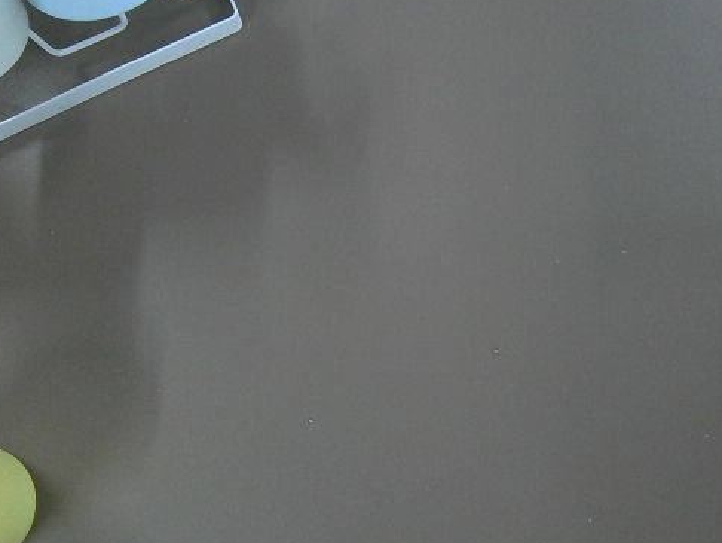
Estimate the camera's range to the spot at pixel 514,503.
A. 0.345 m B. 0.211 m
A
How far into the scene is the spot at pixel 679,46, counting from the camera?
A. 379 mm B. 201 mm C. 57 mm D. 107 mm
A
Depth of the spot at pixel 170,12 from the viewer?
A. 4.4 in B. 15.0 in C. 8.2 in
B
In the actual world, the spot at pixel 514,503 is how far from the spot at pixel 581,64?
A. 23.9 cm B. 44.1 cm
A
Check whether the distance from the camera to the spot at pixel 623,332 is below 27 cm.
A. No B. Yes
A
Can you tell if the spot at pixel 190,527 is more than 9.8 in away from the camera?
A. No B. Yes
B
